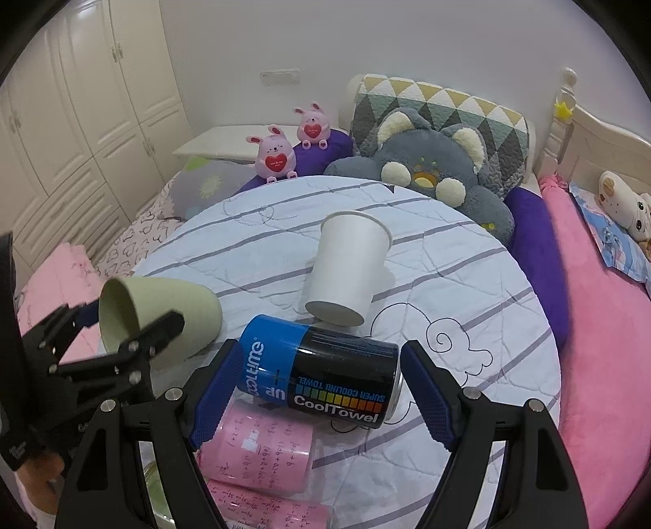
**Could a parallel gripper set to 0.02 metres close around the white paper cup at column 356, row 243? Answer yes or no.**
no

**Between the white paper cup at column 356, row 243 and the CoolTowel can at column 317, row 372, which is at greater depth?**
The more distant is the white paper cup.

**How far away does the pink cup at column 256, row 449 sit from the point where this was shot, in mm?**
The camera is 121 millimetres from the pink cup at column 256, row 449.

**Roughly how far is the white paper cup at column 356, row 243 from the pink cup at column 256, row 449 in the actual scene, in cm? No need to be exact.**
17 centimetres or so.

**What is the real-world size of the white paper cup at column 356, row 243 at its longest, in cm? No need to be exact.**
It's 10 centimetres long.

